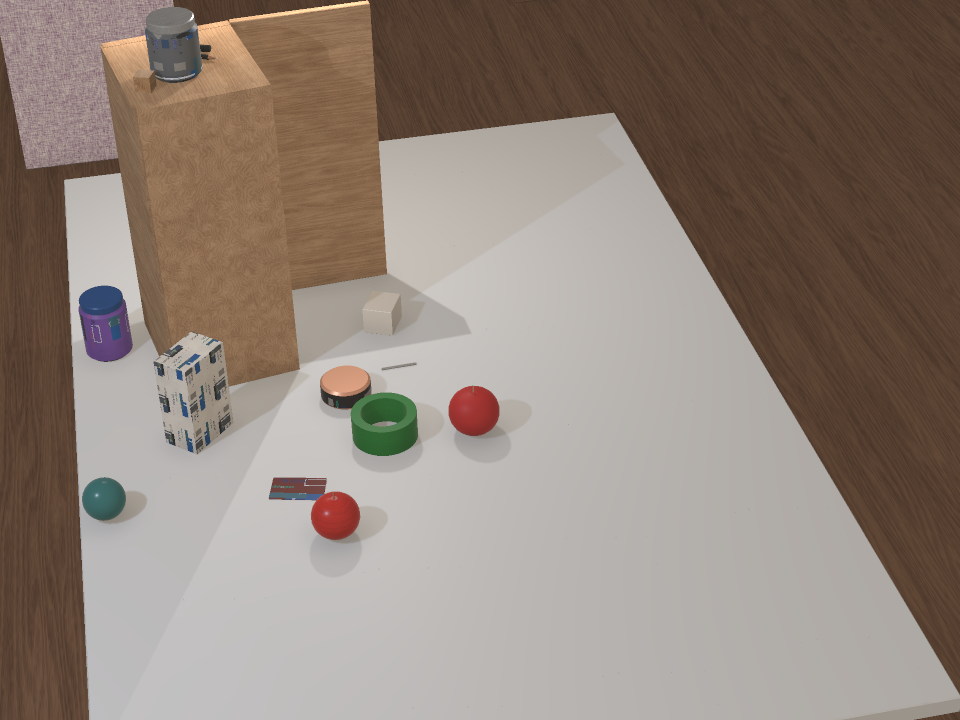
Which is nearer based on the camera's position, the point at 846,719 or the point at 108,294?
the point at 846,719

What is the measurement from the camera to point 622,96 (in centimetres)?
528.1

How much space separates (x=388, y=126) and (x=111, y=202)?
5.628 ft

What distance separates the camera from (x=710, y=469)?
2.83 meters

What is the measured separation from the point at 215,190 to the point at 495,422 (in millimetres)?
580

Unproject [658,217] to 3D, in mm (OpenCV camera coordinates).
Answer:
(345, -276, 3456)

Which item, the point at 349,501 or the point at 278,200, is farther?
the point at 278,200

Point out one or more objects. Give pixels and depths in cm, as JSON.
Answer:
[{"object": "can", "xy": [344, 386], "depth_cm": 297.0}, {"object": "jar", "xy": [173, 44], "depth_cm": 272.8}]

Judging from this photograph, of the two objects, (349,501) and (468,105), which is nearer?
(349,501)

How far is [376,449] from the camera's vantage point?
2.87 m

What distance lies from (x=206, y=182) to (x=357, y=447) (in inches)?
19.19

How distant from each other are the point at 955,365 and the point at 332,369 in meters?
1.76

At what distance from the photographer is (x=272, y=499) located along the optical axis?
2.79 metres

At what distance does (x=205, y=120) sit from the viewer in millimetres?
2750

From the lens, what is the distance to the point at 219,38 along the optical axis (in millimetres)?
2899

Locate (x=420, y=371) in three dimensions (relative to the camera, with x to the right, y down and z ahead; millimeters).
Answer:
(-102, 20, 3059)

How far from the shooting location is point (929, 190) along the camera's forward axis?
479.4 centimetres

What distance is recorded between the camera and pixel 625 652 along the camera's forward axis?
250.0cm
